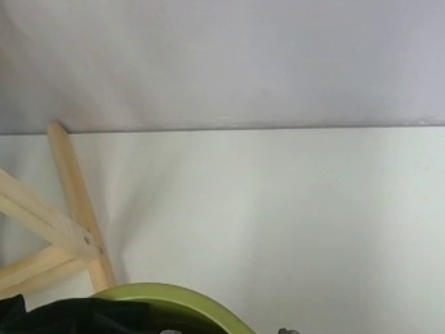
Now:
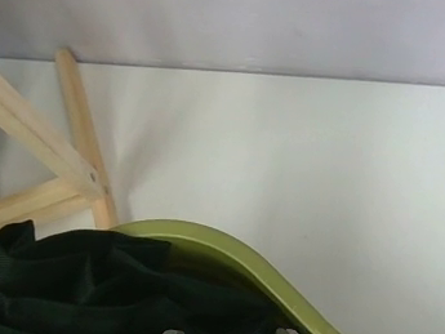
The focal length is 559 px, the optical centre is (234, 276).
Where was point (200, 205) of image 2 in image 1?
[189, 257]
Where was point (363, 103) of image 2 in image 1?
[333, 149]
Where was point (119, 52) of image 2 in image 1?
[105, 121]
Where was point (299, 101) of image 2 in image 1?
[275, 151]
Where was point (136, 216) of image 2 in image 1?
[129, 273]
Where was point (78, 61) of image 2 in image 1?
[68, 132]
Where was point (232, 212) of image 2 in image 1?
[219, 261]
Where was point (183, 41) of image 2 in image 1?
[162, 107]
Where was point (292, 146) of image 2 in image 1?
[270, 194]
